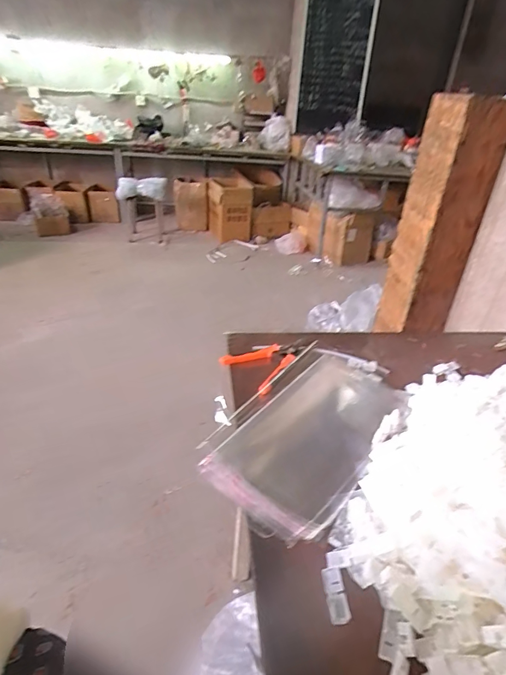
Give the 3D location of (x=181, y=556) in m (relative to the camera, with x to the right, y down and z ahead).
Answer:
(-0.210, 0.646, 1.182)

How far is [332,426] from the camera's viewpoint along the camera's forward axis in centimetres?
64.5

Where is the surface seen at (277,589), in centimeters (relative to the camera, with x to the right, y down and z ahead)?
(3.0, 30.6, 48.5)

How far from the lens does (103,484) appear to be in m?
1.432

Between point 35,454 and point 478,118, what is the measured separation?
1.883 m

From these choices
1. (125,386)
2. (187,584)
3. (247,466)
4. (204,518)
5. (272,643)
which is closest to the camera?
(272,643)

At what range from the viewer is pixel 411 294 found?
1506 mm

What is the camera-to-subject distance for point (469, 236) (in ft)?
4.523

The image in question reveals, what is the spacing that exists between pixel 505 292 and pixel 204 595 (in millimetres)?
1242

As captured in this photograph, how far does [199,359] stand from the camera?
1991 millimetres

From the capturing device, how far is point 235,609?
0.962 meters

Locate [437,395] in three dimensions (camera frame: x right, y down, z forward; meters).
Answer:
(0.315, 0.099, 0.683)

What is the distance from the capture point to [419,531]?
0.439 metres

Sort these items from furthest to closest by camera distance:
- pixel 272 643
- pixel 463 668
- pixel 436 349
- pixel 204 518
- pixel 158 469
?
pixel 158 469
pixel 204 518
pixel 436 349
pixel 272 643
pixel 463 668

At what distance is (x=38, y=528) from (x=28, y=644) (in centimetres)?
109.4

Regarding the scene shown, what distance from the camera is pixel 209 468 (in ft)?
1.866

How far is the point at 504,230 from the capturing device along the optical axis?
1.263 m

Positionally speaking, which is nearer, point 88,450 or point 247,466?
point 247,466

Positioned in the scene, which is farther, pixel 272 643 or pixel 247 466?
pixel 247 466

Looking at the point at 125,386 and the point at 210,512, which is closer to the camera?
the point at 210,512

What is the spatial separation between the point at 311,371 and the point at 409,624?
0.419 m

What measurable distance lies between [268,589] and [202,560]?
2.556ft

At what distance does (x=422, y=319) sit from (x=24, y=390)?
1.718 m
